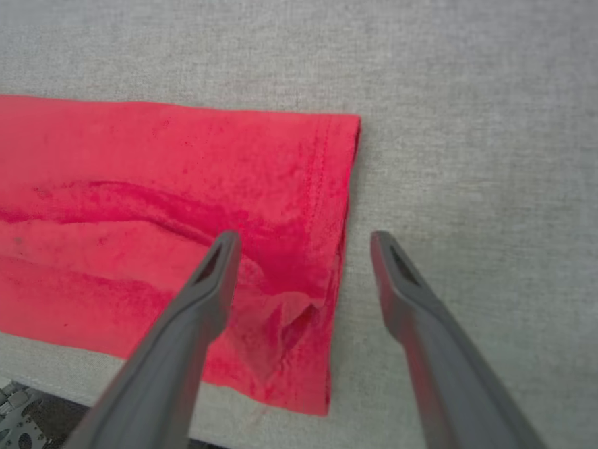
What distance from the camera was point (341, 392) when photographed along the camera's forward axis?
142mm

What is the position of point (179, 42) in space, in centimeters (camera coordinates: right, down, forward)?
(-6.2, -9.4, 16.8)

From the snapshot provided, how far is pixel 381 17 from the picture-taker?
14.5 centimetres

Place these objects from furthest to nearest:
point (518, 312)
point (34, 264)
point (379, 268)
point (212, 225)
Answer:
point (34, 264)
point (212, 225)
point (518, 312)
point (379, 268)

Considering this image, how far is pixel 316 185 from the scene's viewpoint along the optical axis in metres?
0.140

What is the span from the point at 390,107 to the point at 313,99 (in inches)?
1.35

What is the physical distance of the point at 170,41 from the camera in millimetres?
170

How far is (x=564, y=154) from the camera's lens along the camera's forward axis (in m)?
0.125

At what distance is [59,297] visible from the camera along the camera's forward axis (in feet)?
0.574

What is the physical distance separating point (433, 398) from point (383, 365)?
80 millimetres

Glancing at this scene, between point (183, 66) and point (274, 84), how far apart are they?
5.1cm

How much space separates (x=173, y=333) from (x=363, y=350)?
93 mm

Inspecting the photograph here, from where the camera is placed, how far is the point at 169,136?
0.519ft

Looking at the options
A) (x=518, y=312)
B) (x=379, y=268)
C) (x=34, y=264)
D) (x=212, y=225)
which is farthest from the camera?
(x=34, y=264)

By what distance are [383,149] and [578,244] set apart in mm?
83

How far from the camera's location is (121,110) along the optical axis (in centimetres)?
16.7

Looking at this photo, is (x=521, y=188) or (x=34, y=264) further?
(x=34, y=264)

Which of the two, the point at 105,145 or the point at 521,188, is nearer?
the point at 521,188

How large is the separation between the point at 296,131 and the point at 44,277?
0.159 m

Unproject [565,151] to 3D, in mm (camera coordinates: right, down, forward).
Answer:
(104, -28, 125)

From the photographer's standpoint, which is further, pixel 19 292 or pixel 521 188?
pixel 19 292

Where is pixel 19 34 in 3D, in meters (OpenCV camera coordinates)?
(-0.179, -0.121, 0.202)

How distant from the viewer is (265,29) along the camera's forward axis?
0.514ft
